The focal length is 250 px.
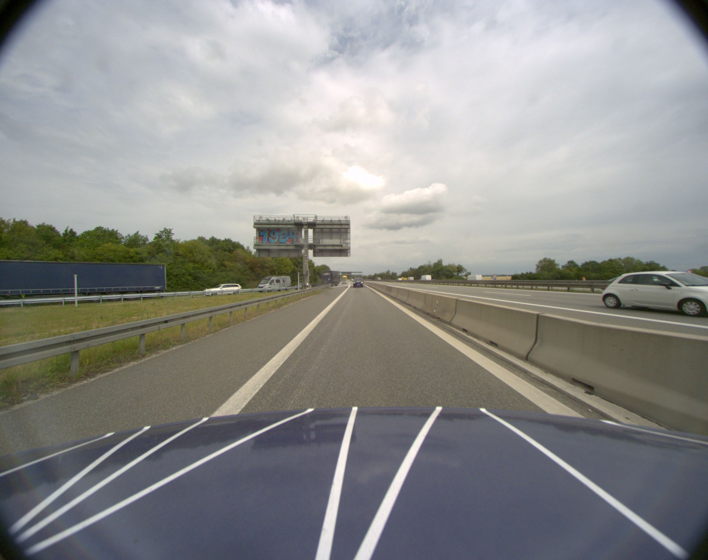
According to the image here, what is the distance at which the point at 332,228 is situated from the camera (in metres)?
37.1

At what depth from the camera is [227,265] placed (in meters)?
44.4

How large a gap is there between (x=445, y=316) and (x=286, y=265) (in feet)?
172

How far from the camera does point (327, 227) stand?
122ft

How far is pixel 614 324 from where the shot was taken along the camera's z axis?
25.6 ft

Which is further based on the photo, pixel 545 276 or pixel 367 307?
pixel 545 276

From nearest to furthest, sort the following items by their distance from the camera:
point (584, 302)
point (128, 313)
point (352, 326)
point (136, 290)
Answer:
1. point (352, 326)
2. point (584, 302)
3. point (128, 313)
4. point (136, 290)

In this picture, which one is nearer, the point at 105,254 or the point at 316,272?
the point at 105,254

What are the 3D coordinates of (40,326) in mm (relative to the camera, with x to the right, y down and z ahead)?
(-14538, 2005, 11494)

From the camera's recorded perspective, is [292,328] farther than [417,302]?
No

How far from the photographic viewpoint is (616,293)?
10.0 m

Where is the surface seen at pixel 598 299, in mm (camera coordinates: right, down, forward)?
(10451, 712, 10684)

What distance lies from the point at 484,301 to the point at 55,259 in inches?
1793

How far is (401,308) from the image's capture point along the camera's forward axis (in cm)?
1366

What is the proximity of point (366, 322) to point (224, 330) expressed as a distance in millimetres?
5161

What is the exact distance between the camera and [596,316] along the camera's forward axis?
30.5 ft

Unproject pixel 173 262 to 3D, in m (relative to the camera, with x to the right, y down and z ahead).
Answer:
(-27.06, -2.93, 36.88)

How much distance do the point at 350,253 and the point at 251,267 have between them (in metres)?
23.5

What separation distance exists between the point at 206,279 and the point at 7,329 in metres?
28.7

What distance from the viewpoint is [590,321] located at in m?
8.37

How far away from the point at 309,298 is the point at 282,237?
17950mm

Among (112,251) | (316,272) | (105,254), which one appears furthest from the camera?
(316,272)

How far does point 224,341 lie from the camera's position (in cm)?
717
